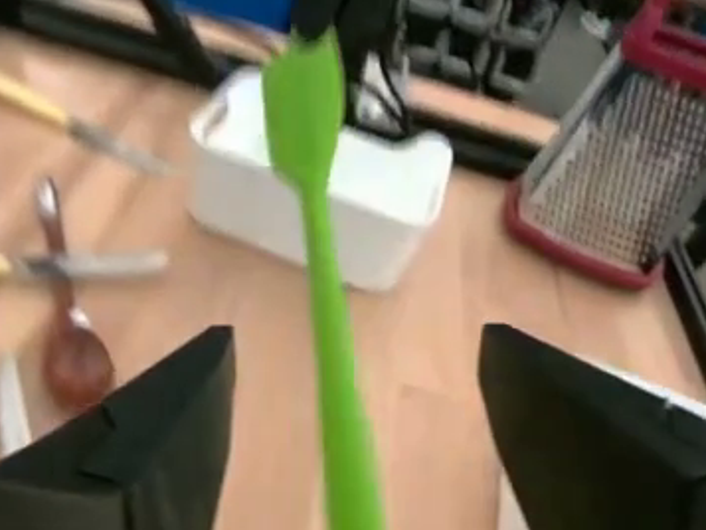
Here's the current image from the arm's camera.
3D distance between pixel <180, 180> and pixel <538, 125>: 468 millimeters
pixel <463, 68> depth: 2268 millimeters
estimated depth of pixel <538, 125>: 805 millimeters
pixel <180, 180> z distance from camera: 545 millimeters
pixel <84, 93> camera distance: 598 millimeters
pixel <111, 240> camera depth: 469 millimeters
